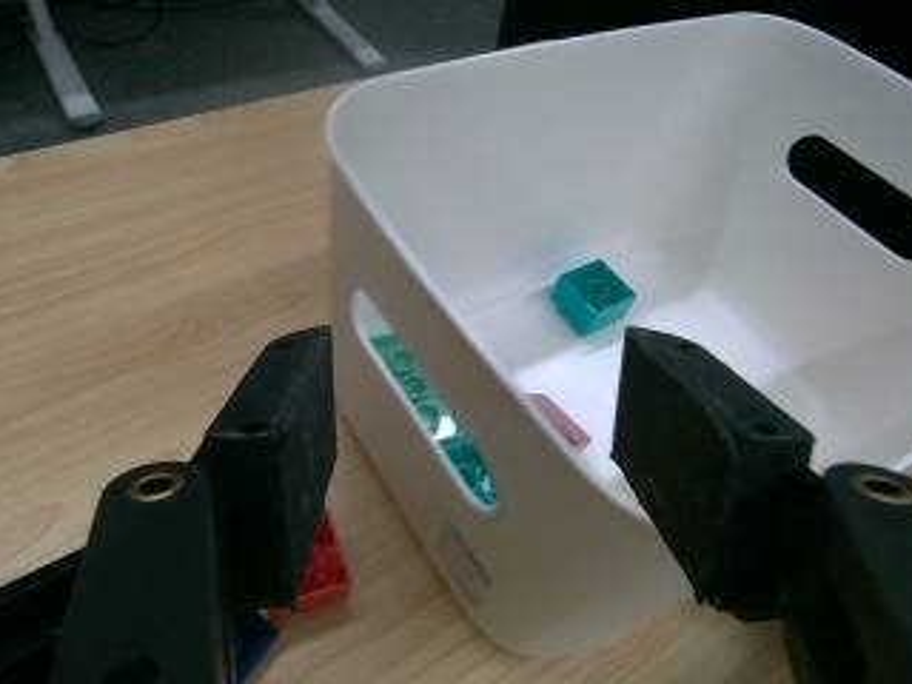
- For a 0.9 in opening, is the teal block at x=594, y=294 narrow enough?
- No
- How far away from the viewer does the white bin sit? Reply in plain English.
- It's about 11.3 in away.
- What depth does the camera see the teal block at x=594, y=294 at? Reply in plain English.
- Somewhere near 13.0 in.
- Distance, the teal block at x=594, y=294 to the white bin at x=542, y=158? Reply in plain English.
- Around 3.3 in, point to point.
